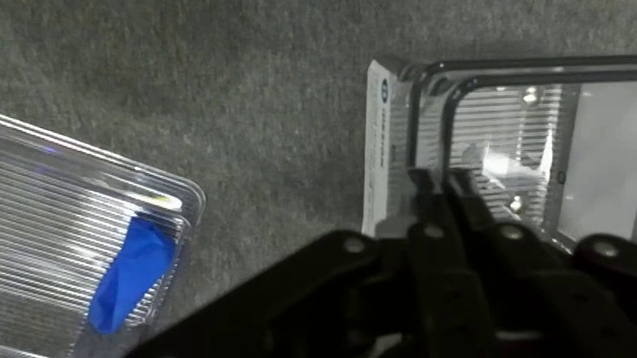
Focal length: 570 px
From where the camera sits, does point column 236, row 180 lie nearer than point column 427, row 336?
No.

From where the camera sits, does point column 233, row 35 lie nearer than point column 1, row 331?
Yes.

does point column 159, row 127 sit further than 150 mm away from the lens
Yes.

Let me check the distance from point column 1, row 331 to point column 233, row 35. Report lengths in millimetres.
Roughly 186 mm.

